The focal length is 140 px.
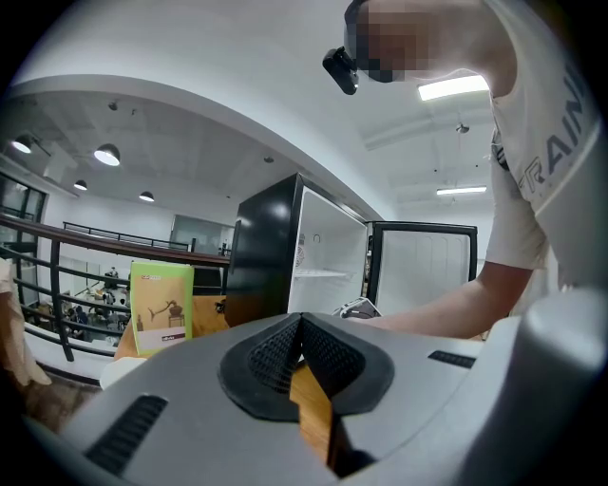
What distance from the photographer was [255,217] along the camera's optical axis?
396mm

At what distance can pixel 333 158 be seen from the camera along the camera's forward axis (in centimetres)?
180.2

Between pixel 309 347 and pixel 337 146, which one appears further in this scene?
pixel 337 146

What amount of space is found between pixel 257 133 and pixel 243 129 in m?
0.141

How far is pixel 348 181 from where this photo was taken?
2040 millimetres

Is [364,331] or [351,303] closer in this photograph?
[364,331]

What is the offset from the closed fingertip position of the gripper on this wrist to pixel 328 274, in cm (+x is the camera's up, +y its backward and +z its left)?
(-4.9, -32.5, -8.0)

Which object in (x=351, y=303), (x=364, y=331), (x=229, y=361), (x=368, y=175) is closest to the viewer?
(x=229, y=361)

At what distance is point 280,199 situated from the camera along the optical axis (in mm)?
315

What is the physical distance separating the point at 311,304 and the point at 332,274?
0.266 metres

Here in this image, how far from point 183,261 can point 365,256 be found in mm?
1080

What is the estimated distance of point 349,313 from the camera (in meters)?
0.321

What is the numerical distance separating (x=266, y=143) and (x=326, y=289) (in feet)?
4.889

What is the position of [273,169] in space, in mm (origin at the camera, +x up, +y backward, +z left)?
(1737, -3187, 638)

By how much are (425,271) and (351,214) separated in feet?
1.121

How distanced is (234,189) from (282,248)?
184.75 inches

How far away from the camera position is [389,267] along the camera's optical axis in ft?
1.578

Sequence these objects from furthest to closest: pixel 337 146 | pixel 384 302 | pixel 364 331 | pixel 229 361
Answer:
pixel 337 146
pixel 384 302
pixel 364 331
pixel 229 361

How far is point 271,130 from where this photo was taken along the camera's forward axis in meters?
1.133

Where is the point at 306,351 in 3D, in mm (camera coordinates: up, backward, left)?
(-84, -94, -5)

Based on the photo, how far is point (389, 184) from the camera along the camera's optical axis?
3574 millimetres

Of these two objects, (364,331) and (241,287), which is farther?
(241,287)

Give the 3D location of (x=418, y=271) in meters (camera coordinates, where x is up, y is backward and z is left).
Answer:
(-0.105, -0.423, -0.425)

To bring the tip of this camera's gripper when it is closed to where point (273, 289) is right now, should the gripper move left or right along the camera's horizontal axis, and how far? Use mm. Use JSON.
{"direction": "left", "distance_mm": 63}

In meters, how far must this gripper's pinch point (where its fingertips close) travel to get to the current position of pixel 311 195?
0.264

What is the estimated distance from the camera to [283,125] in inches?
48.31

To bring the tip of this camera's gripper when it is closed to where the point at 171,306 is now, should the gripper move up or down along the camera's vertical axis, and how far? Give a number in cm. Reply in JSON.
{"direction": "down", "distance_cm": 11.4}
